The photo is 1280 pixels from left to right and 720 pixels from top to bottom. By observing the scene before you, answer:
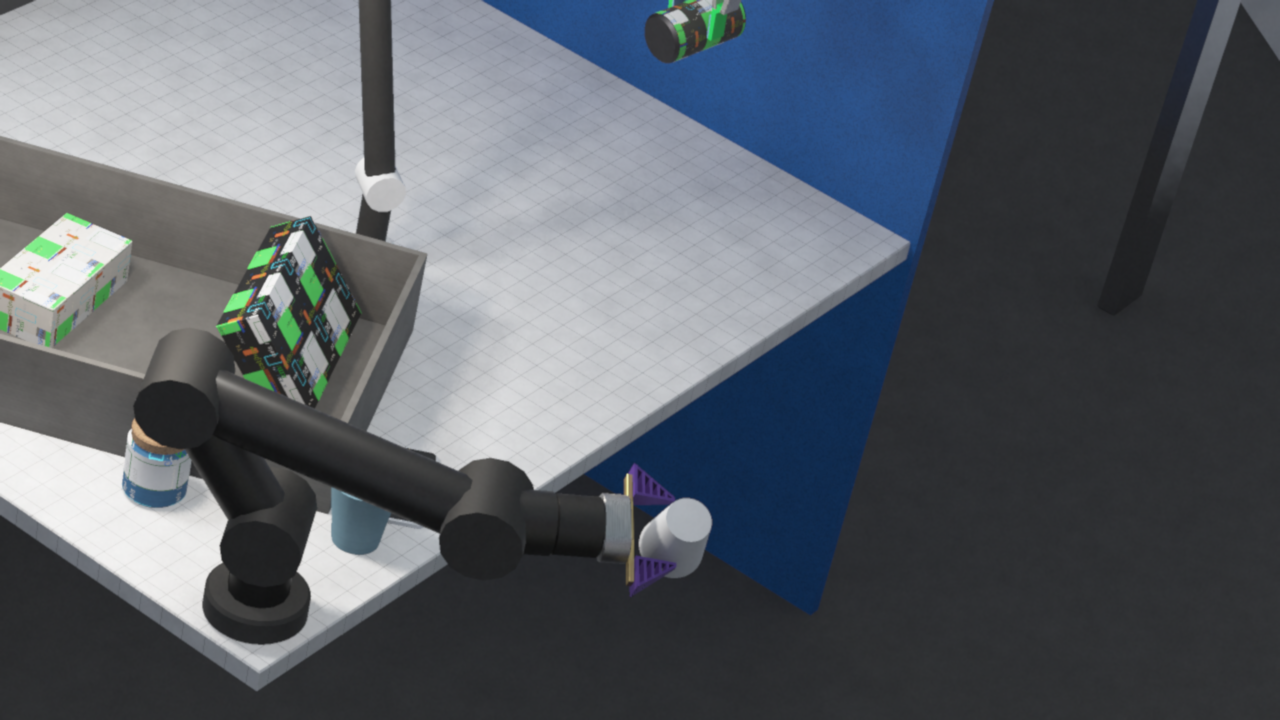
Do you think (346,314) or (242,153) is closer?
(346,314)

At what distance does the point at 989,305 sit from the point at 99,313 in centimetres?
206.6

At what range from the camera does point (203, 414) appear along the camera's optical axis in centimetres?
369.6

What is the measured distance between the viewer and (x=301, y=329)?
4186 mm

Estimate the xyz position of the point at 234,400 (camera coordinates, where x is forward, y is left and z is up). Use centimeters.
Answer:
(370.7, 43.1, -4.3)

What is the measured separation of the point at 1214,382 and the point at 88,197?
2.251 metres

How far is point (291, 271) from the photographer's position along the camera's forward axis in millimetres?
4197

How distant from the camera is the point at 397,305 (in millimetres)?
4226

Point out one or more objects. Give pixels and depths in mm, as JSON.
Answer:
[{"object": "can", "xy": [688, 30], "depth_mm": 4379}, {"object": "box", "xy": [61, 280], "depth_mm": 4229}]

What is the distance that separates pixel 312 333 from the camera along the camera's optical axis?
4.210 metres

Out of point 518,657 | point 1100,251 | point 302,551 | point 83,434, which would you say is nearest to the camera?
point 302,551

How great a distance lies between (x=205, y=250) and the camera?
14.372ft

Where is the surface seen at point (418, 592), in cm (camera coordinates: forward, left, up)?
(503.8, 32.0, -33.6)

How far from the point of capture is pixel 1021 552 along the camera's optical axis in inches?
212.20

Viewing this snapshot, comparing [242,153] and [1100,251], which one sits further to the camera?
[1100,251]

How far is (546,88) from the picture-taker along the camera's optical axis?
16.168 ft

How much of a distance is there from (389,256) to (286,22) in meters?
0.725

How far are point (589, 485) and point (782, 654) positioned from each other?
440 millimetres
